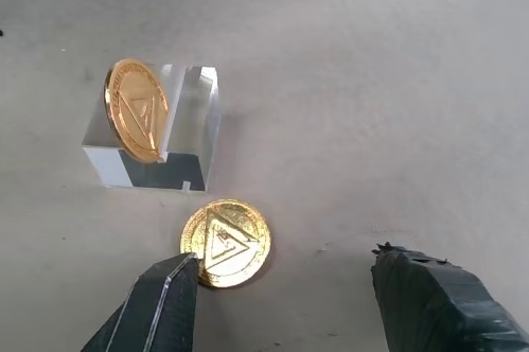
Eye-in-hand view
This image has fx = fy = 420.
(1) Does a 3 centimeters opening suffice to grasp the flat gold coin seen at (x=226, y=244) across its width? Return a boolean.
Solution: True
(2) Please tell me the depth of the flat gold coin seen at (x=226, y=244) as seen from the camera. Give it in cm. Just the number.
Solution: 10.6
